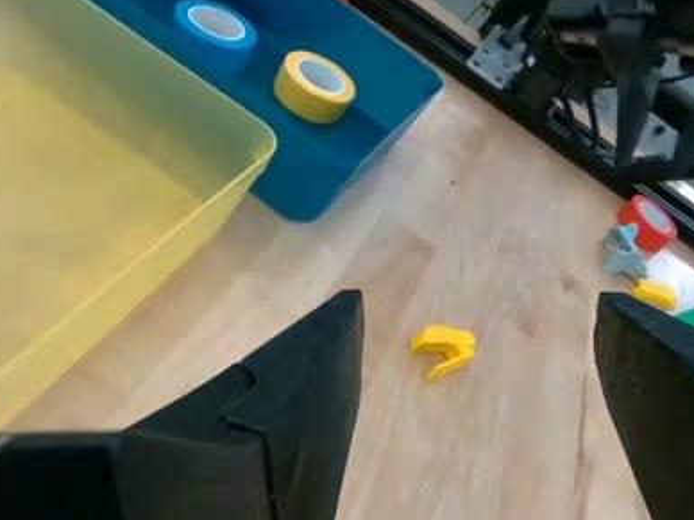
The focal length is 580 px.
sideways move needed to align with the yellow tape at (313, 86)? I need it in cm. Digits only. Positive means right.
-9.4
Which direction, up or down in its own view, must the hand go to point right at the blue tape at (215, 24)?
up
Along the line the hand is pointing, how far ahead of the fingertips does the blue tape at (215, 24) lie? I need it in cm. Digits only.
36.0
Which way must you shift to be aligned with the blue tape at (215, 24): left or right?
left
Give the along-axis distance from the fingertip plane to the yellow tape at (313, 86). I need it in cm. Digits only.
35.1
